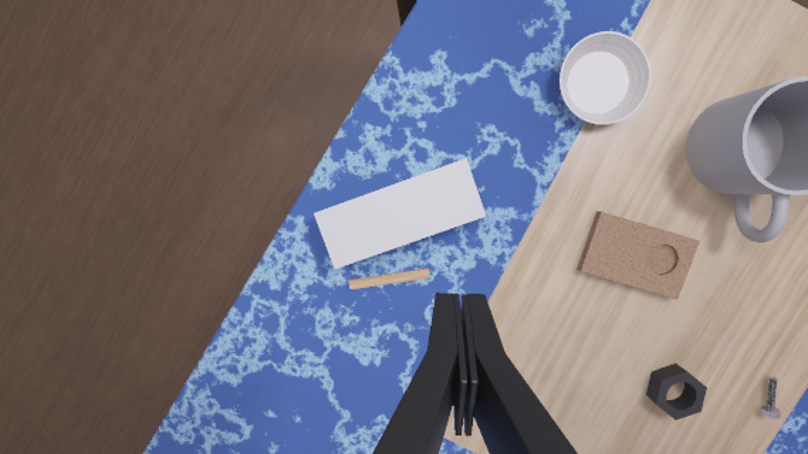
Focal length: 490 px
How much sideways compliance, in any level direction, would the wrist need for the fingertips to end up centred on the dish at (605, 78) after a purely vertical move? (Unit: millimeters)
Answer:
177 mm
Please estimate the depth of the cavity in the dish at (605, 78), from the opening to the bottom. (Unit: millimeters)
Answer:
16 mm
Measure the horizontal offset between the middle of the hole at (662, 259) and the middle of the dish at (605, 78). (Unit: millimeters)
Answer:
157 mm
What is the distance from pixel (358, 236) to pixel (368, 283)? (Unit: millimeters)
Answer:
57 mm
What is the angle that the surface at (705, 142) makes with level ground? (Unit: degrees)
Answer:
90 degrees
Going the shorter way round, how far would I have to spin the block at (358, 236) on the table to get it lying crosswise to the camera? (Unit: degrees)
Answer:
20 degrees
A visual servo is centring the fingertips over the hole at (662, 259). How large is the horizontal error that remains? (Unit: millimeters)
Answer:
192 mm
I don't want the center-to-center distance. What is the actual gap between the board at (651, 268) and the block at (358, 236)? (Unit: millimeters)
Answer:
94 mm
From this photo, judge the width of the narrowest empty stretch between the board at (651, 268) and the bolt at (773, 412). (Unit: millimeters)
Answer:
110 mm
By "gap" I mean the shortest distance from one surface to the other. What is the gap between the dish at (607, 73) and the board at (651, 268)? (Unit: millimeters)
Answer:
71 mm
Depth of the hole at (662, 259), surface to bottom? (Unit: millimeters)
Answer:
5 mm
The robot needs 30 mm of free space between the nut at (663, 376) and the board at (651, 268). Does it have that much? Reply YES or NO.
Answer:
YES
